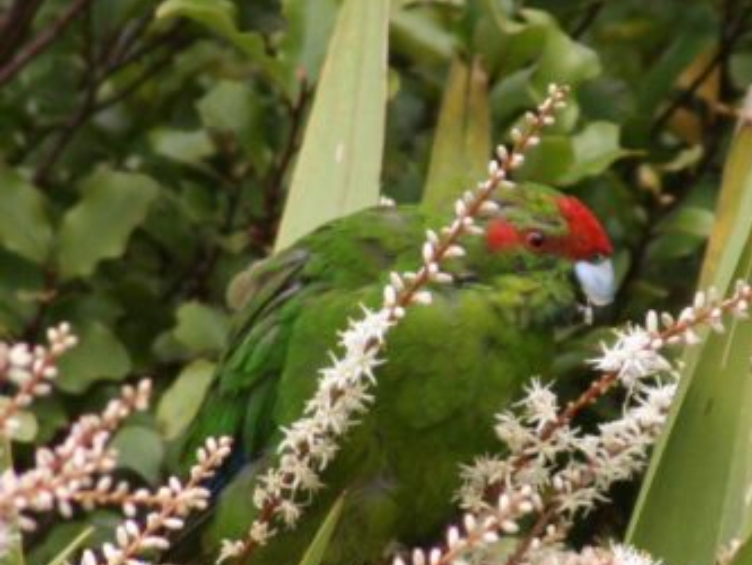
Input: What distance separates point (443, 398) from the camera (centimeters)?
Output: 101.0 centimeters
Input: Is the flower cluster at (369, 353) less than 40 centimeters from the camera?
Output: no
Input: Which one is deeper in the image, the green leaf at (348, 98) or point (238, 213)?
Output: point (238, 213)
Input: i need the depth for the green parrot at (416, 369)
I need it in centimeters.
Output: 101.4 centimeters
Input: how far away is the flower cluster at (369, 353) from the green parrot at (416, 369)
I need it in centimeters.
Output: 22.0 centimeters
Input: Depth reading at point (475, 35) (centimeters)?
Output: 114.2 centimeters
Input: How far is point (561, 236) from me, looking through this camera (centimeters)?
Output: 103.6 centimeters
